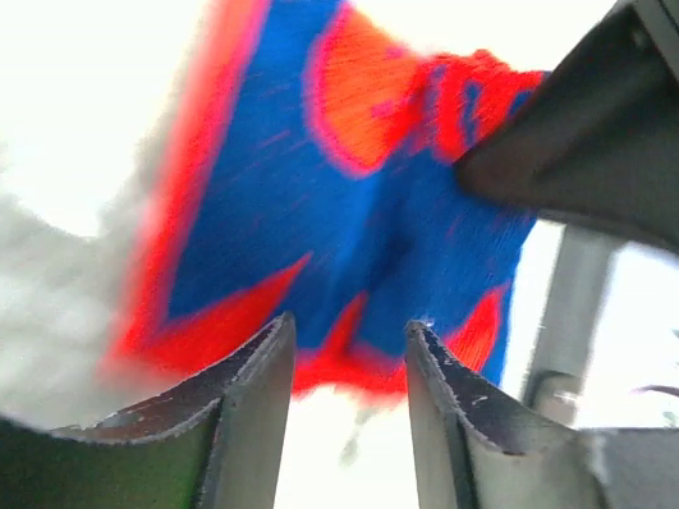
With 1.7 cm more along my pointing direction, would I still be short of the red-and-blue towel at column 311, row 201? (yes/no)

yes

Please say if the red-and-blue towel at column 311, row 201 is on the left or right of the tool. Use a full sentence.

To reach the red-and-blue towel at column 311, row 201, the hand has to go left.

